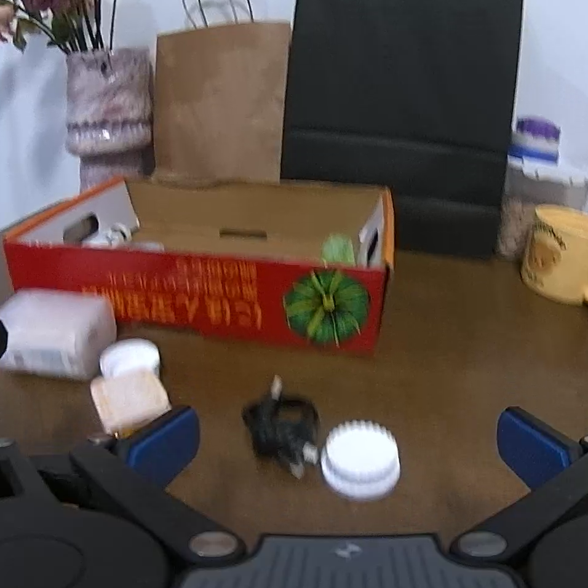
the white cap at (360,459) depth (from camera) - 220mm
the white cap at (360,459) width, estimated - 39mm
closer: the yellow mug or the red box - the red box
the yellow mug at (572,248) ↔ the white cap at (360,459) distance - 318mm
